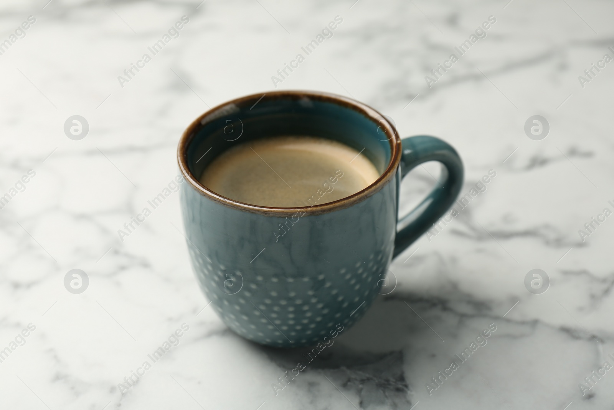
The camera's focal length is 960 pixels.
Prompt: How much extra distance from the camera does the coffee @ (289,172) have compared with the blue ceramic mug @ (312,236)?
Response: 0.06 m

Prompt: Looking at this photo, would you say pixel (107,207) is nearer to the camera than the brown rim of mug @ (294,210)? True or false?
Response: false

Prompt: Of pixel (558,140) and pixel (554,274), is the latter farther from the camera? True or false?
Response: false

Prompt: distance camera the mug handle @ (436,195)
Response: 0.40 m

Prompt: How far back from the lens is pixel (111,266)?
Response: 0.43 m

